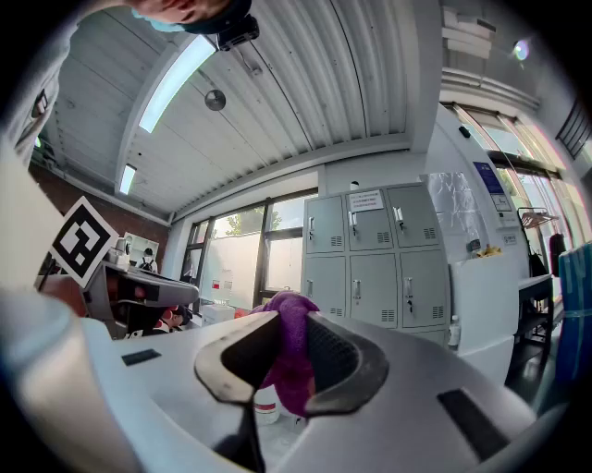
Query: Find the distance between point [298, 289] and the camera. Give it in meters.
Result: Point [298, 289] sits about 1.62 m away.
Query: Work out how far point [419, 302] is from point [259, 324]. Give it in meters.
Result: About 0.87 m, straight-line.
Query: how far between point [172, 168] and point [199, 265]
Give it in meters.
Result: Best guess: 1.99 m.
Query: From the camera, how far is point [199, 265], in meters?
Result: 2.63 m, roughly.
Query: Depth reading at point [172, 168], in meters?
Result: Maybe 1.83 m.
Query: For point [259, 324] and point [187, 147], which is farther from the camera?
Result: Point [187, 147], I'd say.
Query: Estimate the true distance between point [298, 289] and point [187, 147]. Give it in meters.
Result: It comes to 2.53 m.
